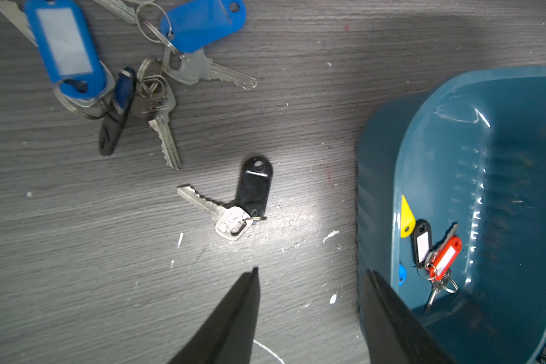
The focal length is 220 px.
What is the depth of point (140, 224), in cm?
14.0
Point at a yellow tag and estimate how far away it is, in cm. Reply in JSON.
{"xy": [407, 220], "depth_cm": 19.6}
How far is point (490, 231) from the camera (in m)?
0.22
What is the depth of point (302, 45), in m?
0.15
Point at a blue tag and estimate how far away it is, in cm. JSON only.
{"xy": [211, 16], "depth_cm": 12.5}
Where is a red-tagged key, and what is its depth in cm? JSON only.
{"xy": [442, 262], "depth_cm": 21.7}
